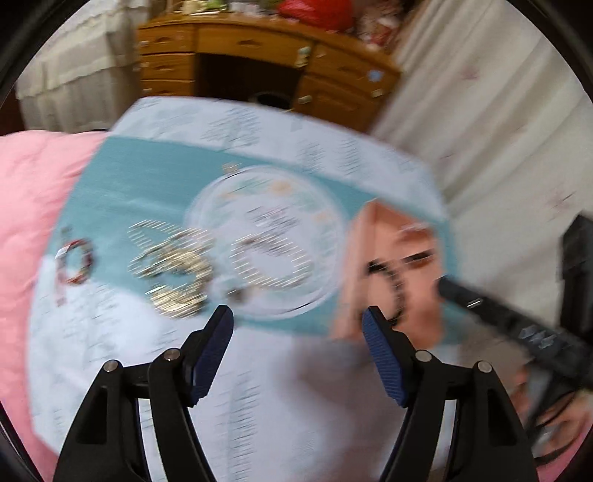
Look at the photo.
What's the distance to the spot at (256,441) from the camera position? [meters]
The camera is 0.175 meters from the spot at (256,441).
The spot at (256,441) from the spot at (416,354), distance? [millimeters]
That's roughly 209 millimeters.
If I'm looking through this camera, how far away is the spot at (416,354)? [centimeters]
It's 7.2 centimeters away.
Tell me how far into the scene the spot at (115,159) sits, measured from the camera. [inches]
It's about 9.9 inches away.
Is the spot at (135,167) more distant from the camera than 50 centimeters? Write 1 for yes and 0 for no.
0
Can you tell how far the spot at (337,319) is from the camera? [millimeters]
About 244 millimeters.
